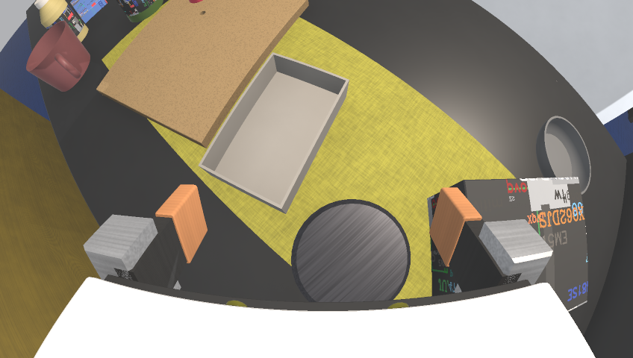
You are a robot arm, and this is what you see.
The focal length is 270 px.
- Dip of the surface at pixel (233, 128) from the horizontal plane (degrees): 90 deg
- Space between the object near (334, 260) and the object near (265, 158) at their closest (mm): 19 millimetres
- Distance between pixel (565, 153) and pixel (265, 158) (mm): 348 millimetres
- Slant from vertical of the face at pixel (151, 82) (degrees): 90 deg
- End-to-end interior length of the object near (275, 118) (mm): 118 millimetres
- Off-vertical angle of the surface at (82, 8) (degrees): 90 deg
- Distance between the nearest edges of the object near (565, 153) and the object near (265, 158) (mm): 211 millimetres
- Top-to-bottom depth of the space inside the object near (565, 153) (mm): 24 millimetres
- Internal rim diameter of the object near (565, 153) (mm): 88 millimetres
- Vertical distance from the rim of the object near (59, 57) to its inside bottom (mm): 68 millimetres
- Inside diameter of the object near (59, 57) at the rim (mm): 85 millimetres
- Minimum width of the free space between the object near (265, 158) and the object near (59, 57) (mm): 249 millimetres
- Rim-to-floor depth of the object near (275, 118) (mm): 26 millimetres
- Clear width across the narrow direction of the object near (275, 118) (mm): 72 millimetres
